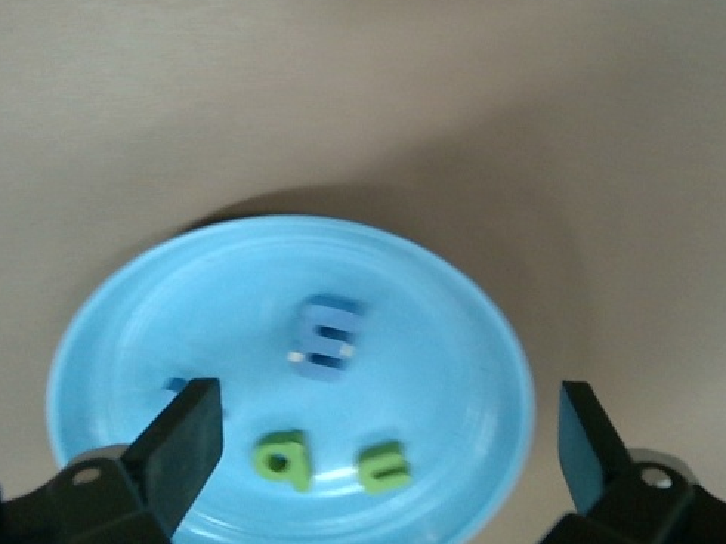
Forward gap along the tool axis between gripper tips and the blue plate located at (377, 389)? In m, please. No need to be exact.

0.10 m forward.

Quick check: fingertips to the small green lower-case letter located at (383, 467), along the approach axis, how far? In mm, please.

That'd be 100 mm.

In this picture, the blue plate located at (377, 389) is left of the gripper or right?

I'm going with left.

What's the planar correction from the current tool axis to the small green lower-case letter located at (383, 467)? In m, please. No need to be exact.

It's 0.01 m left and 0.08 m down in the gripper's frame.

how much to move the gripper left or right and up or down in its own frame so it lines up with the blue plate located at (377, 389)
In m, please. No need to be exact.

To line the gripper up with the blue plate located at (377, 389) in its own frame, it should move 0.01 m left and 0.04 m down.

